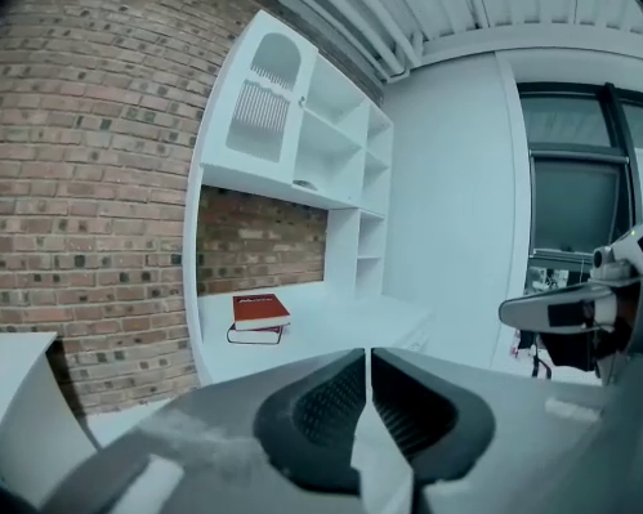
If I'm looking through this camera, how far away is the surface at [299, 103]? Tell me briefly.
59.8 cm or so.
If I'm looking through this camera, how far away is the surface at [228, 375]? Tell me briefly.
42.0 cm or so.
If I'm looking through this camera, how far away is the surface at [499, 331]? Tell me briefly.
83.9 cm or so.
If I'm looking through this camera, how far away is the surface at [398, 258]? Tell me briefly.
132.6 cm or so.
